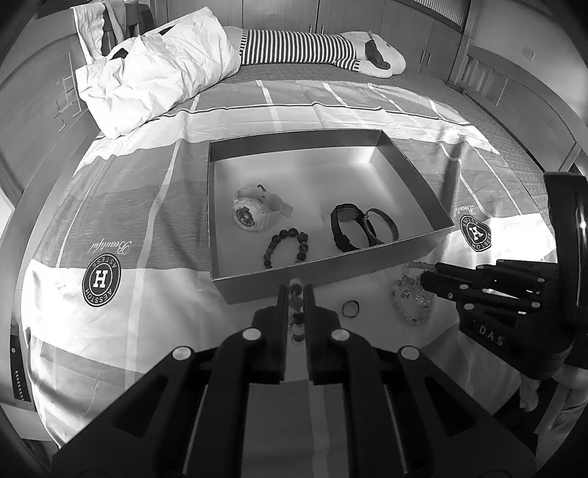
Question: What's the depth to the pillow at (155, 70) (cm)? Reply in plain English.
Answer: Approximately 39.4 centimeters.

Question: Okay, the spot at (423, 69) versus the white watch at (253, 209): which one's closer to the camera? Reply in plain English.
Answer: The white watch at (253, 209) is closest.

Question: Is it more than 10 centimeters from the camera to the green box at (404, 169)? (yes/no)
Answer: yes

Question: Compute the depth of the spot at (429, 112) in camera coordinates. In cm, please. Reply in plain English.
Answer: It's about 60.8 centimeters away.

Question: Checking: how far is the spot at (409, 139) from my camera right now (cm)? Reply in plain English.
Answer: 46.6 centimeters or so.

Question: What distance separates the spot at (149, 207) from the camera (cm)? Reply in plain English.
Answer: It's about 29.9 centimeters away.

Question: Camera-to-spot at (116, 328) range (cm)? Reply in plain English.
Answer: It's about 19.7 centimeters away.

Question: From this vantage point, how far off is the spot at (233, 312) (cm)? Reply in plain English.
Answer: Estimated at 23.0 centimeters.

